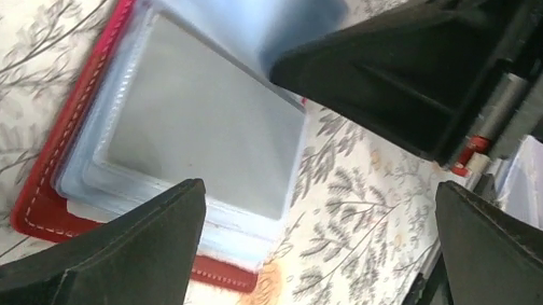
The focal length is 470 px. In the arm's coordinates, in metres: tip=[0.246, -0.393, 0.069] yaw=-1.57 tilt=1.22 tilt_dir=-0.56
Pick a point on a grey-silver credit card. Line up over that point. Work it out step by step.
Grey-silver credit card: pixel (193, 120)
Going straight down, the gripper lands at: (218, 182)
Offset right in the picture ≈ -0.012 m
Offset up in the picture ≈ 0.023 m
Picture right, in the arm's axes = (cos(yaw), sin(yaw)) = (cos(-1.57), sin(-1.57)) = (0.001, -1.000)
Picture up, in the arm's axes = (-sin(yaw), cos(yaw)) = (1.000, 0.001)
Move = offset right × picture right + offset up × picture up = -0.012 × (0.001, -1.000) + 0.023 × (1.000, 0.001) = (0.023, 0.012) m
Goal = tip + move = (0.246, -0.393) + (0.023, 0.012) = (0.269, -0.381) m
Distance to move = √(0.023² + 0.012²) = 0.026 m
Lined up already (within 0.02 m)? 0.026 ≥ 0.02, so no
